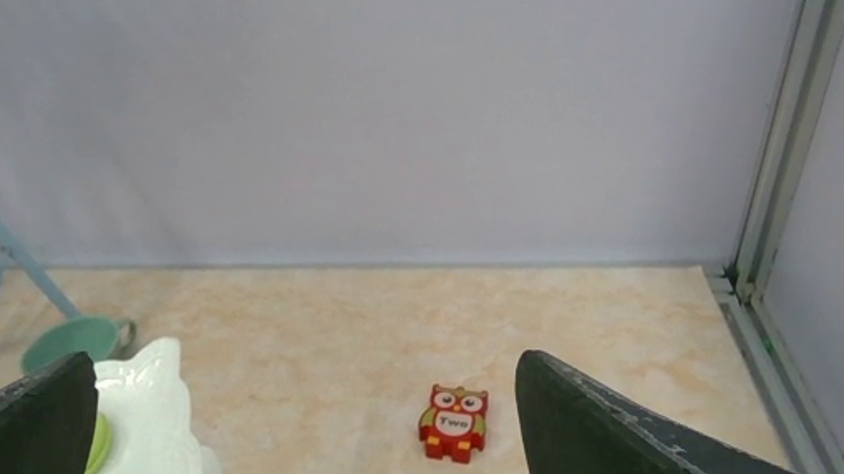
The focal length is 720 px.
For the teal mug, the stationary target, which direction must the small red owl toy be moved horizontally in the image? left
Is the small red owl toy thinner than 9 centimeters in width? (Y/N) Y
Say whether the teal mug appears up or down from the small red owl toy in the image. up
